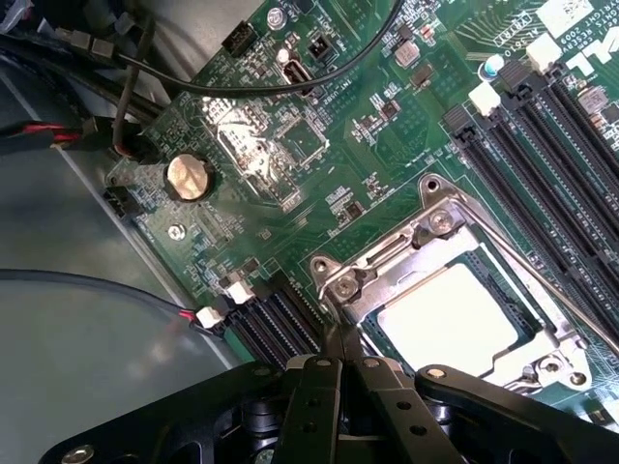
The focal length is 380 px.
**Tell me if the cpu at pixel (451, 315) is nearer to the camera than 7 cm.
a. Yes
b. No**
b. No

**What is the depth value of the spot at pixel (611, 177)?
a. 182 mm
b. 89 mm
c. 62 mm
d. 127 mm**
d. 127 mm

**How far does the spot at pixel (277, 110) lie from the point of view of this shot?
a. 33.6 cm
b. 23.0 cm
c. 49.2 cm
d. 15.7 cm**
d. 15.7 cm

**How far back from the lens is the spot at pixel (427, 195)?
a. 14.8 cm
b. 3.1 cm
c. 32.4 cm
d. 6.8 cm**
a. 14.8 cm

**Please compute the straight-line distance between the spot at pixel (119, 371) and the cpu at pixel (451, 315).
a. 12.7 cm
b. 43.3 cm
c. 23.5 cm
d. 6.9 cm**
a. 12.7 cm

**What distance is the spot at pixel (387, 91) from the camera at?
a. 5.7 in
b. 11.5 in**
a. 5.7 in

